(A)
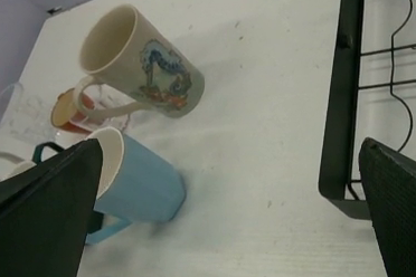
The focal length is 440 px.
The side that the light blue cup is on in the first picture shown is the left.
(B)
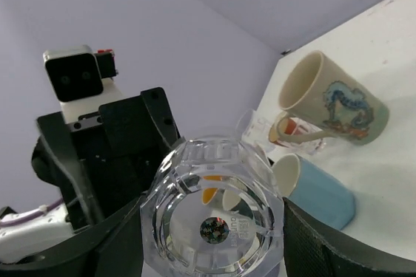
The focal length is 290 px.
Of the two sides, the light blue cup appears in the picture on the right.
